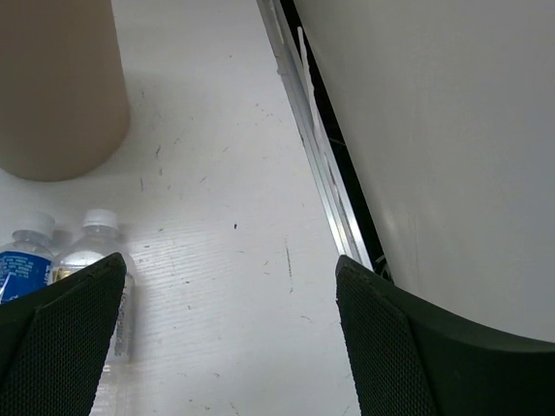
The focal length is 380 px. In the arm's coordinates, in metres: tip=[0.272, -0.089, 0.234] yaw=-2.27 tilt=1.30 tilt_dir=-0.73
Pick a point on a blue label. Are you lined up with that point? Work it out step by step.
Blue label: pixel (11, 275)
Going straight down, the gripper lands at: (214, 332)
Offset right in the picture: about -0.163 m
Offset up in the picture: about 0.033 m
Picture right, in the arm's axes = (cos(yaw), sin(yaw)) = (cos(-2.27), sin(-2.27)) = (-0.644, -0.765)
Picture up, in the arm's axes = (-sin(yaw), cos(yaw)) = (0.765, -0.644)
Move = offset right * picture right + offset up * picture up = -0.163 * (-0.644, -0.765) + 0.033 * (0.765, -0.644) = (0.130, 0.103) m
Goal = tip + move = (0.272, -0.089) + (0.130, 0.103) = (0.402, 0.014) m
Distance to move = sqrt(0.130^2 + 0.103^2) = 0.166 m
Lined up (within 0.02 m)? 0.166 >= 0.02, so no
